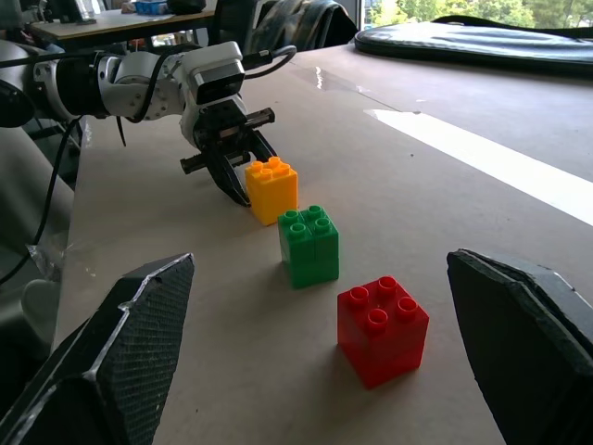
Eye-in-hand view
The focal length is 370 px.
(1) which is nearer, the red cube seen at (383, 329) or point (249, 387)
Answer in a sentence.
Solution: I'd say the red cube seen at (383, 329).
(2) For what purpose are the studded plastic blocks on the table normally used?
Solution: Building toy structures
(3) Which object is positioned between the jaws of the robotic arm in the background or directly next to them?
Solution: A yellow-orange toy block
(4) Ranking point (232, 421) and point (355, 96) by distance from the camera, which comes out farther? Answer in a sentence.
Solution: Point (355, 96) is the more distant one.
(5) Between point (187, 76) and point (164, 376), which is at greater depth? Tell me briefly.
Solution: point (187, 76)
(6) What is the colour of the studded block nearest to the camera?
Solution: The studded block nearest to the camera is red.
